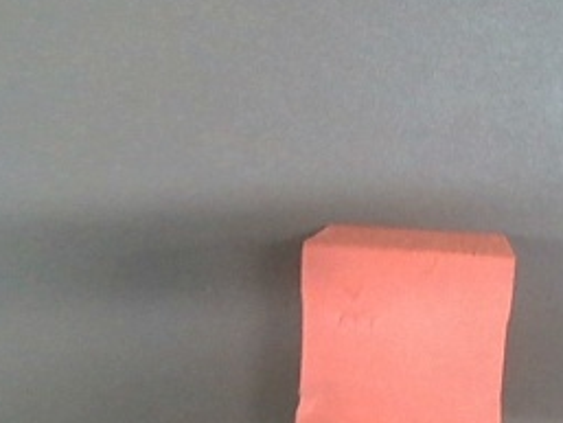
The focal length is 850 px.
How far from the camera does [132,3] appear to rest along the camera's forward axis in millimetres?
296

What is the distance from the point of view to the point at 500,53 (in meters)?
0.273

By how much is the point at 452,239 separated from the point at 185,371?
10.8cm

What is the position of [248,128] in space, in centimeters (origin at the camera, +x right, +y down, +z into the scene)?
(-1.0, -2.6, 29.2)

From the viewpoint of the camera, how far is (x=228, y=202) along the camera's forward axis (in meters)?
0.296

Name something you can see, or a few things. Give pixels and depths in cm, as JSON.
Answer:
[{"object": "orange block", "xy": [404, 349], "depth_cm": 23.9}]

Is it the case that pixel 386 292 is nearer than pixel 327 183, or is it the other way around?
pixel 386 292

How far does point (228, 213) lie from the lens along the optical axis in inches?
11.65

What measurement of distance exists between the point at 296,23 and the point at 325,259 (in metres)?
0.087

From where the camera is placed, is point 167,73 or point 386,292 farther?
point 167,73

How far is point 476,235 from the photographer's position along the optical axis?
272mm

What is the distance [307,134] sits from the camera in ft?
0.946

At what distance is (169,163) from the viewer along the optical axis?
11.75 inches

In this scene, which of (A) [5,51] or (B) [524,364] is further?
(A) [5,51]

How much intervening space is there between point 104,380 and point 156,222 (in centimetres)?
6.0

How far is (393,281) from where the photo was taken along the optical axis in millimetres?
238

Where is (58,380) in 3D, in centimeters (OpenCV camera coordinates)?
(-7.8, 6.0, 31.3)

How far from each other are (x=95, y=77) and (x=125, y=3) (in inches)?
1.01
